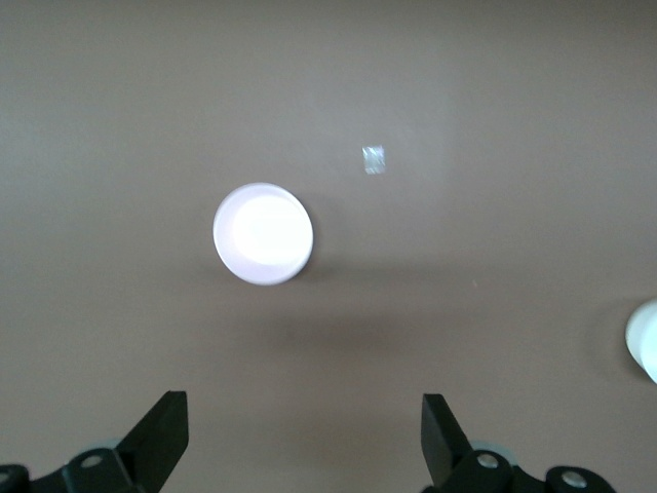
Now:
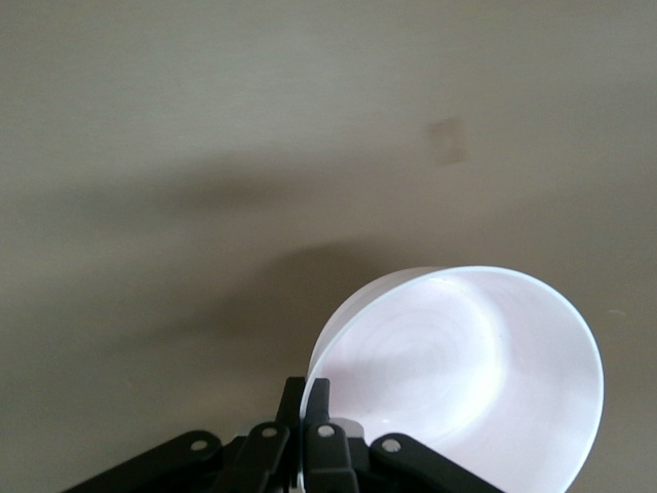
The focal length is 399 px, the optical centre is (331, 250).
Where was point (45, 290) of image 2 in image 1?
[176, 184]
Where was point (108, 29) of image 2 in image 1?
[233, 79]
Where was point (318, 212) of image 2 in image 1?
[306, 176]
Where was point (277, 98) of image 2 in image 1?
[297, 118]
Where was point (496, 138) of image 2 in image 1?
[407, 157]
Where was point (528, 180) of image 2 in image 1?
[424, 184]
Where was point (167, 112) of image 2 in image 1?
[248, 116]
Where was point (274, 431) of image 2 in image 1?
on the gripper
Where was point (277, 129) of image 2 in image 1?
[294, 132]
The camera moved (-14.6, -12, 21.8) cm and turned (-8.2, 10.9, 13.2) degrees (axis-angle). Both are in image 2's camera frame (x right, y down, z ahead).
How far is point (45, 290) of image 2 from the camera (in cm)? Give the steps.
In image 1: (176, 184)
Lens distortion: small
With the camera's turn undone = (176, 184) rotated by (8.2, -10.9, -13.2) degrees = (54, 166)
Parallax in y = 166 - 290 = -124 px
Pixels from centre = 166 - 250 = -84 px
Depth = (focal length * move down - pixels from centre * move ahead) / parallax = (399 * (-12) - (-84) * 21.8) / (-124) = (-4788 - (-1831.2)) / (-124) = -2956.8 / (-124) = 23.8 cm
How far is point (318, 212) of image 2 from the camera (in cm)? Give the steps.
In image 1: (306, 176)
Lens distortion: small
With the camera's turn undone = (306, 176) rotated by (8.2, -10.9, -13.2) degrees = (201, 129)
Parallax in x = 201 - 318 = -117 px
Pixels from centre = 201 - 331 = -130 px
Depth = (focal length * move right - pixels from centre * move ahead) / parallax = (399 * (-14.6) - (-130) * 21.8) / (-117) = (-5825.4 - (-2834)) / (-117) = -2991.4 / (-117) = 25.6 cm
